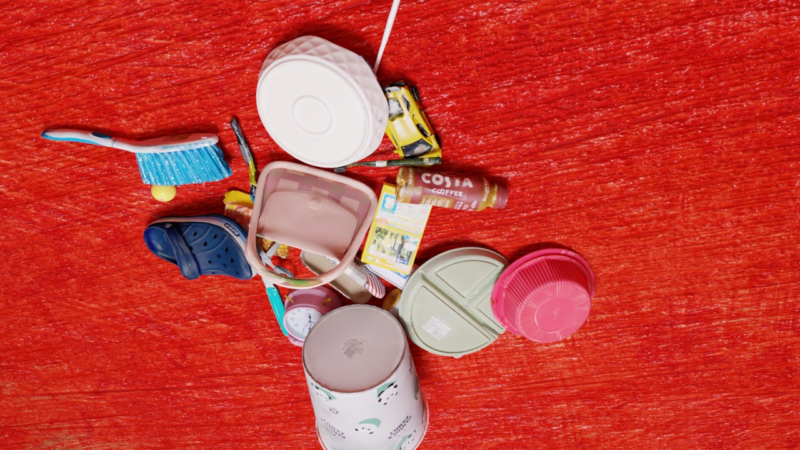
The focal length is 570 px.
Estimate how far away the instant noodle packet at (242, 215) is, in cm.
100.9
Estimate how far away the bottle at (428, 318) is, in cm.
109.8
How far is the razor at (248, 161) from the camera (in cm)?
93.6
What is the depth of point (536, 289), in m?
0.970
